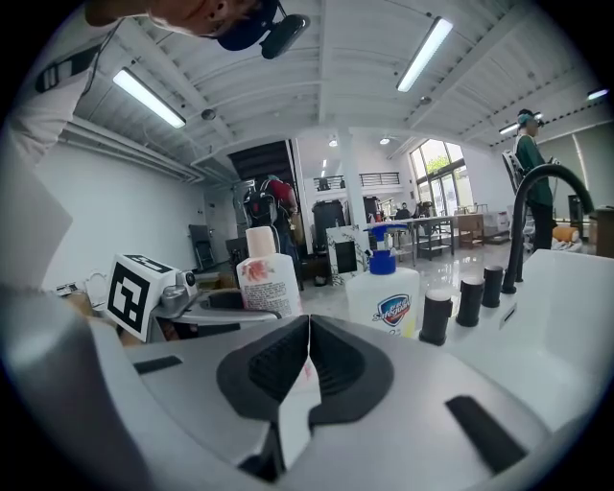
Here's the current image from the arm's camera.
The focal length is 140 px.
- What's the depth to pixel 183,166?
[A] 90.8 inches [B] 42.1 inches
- A
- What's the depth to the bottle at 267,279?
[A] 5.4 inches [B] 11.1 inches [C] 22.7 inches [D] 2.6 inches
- A
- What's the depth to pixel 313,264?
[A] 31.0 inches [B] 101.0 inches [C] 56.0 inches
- B
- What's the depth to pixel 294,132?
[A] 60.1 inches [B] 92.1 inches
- B
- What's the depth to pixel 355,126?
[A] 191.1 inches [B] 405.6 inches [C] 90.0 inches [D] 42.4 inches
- C
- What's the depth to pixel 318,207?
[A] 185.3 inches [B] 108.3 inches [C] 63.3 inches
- B
